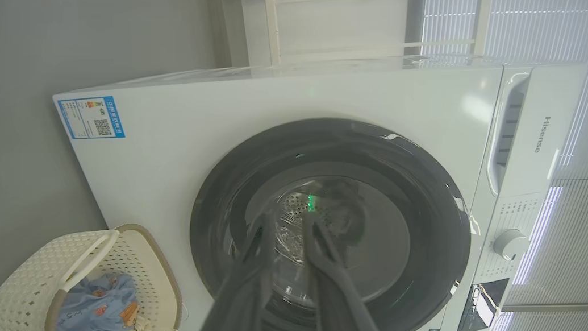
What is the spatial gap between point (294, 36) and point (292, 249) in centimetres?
97.8

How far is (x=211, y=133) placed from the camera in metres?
0.446

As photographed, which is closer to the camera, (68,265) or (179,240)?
(68,265)

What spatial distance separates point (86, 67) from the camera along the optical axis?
546 millimetres

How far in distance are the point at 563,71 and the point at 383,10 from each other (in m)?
0.905

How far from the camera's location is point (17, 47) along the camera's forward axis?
0.421m

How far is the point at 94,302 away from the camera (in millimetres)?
437

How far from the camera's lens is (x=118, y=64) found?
63.6 centimetres

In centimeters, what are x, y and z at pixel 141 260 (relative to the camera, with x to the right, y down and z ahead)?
(-30.0, 18.9, 53.4)

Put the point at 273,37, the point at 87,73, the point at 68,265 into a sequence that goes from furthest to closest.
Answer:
the point at 273,37 > the point at 87,73 > the point at 68,265

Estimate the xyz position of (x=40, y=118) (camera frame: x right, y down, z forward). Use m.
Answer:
(-0.414, -0.077, 0.452)

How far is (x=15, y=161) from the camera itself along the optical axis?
40.9 centimetres

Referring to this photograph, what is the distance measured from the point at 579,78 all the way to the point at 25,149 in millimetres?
824

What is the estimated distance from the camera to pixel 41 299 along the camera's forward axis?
32.5 cm

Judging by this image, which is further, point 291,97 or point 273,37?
point 273,37

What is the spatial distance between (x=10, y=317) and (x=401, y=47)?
135.7cm

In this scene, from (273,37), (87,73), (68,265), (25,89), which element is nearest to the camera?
(68,265)

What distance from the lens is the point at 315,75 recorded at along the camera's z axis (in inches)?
15.79

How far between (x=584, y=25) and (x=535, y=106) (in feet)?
3.667

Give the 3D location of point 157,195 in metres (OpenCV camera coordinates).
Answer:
(-0.247, 0.055, 0.502)

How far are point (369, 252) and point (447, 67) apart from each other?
339mm

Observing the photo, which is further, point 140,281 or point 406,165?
point 140,281

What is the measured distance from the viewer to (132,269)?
0.546 m
